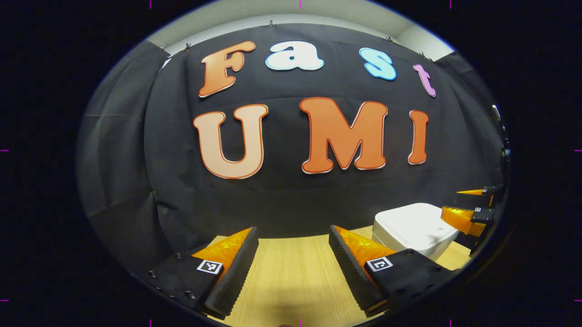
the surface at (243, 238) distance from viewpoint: 11.2 cm
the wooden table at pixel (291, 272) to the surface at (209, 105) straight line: 77.1 cm
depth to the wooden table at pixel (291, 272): 39.5 cm
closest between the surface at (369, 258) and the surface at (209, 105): the surface at (369, 258)
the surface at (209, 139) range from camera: 48.2 cm
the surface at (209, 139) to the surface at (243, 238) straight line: 49.3 cm
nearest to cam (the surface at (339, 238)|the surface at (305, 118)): the surface at (339, 238)
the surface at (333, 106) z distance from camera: 47.6 cm
